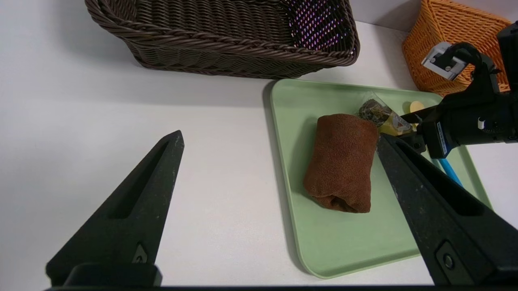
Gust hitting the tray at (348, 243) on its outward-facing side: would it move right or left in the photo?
left
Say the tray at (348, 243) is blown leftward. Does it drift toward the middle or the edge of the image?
the middle
